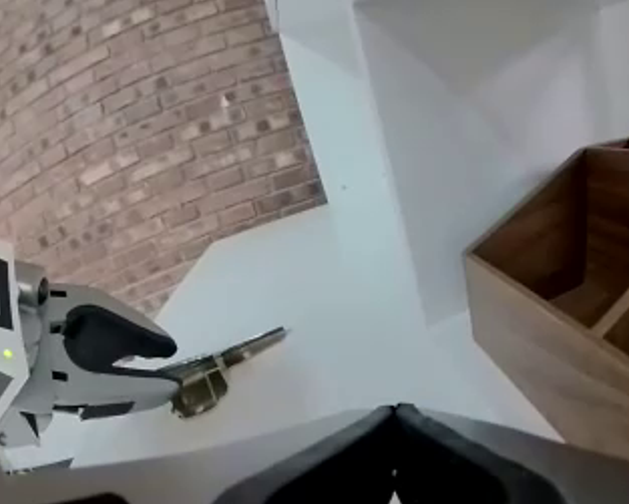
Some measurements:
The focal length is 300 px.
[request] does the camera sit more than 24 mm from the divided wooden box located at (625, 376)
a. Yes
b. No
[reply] a. Yes
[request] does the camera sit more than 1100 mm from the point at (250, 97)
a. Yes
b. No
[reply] b. No
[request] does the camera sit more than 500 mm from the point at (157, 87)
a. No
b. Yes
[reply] b. Yes
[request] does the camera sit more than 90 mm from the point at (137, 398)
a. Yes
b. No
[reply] a. Yes
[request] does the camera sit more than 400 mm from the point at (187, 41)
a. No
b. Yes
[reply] b. Yes
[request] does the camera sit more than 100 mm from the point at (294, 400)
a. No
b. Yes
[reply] b. Yes
